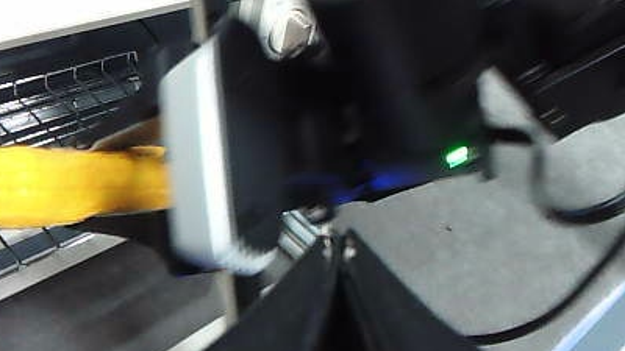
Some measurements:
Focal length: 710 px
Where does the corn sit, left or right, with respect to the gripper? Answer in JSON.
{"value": "left"}
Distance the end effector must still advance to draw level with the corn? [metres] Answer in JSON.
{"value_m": 0.076}
